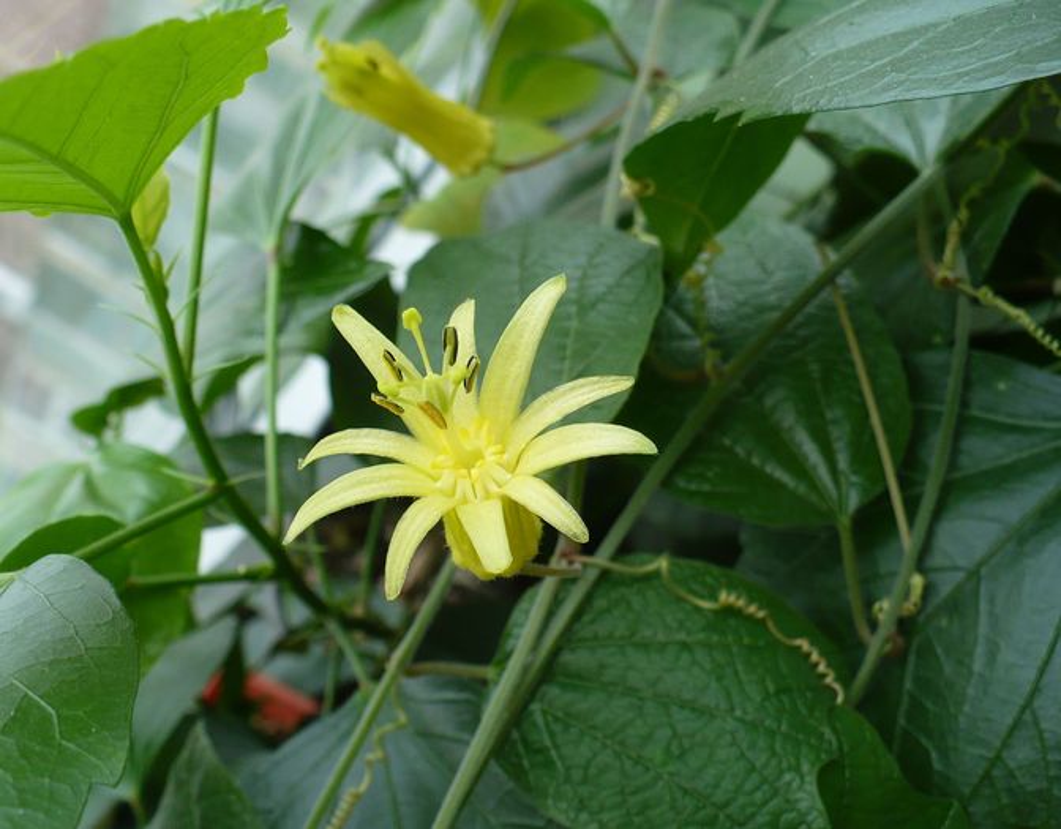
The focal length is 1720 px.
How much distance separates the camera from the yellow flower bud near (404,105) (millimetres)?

343 mm.

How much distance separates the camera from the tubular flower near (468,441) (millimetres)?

249 mm.

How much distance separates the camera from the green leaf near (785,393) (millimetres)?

297 mm.

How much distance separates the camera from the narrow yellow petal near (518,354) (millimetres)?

245 mm.

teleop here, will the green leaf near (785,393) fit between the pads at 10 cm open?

Yes.

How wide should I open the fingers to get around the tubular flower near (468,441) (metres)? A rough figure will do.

0.05 m.

